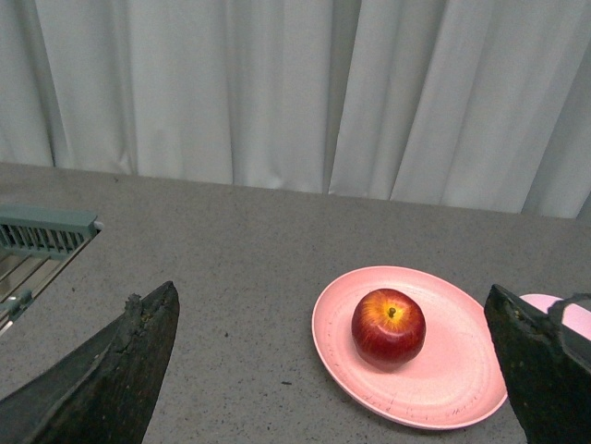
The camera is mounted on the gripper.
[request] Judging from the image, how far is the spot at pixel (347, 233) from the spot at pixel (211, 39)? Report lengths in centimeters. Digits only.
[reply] 40.6
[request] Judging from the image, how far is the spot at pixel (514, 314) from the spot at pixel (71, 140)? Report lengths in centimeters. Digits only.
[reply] 86.5
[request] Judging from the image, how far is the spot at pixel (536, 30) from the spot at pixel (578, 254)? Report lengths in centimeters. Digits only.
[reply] 38.0
